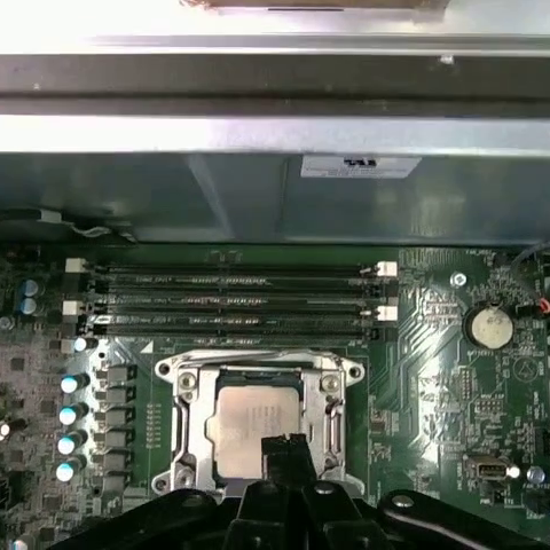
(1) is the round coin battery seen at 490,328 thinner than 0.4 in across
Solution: nope
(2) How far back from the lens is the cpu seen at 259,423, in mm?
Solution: 215 mm
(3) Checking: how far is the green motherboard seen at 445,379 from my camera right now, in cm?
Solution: 22.3 cm
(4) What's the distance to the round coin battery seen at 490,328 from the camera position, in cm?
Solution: 21.9 cm
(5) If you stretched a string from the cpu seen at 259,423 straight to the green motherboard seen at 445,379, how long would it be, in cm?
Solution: 9.4 cm
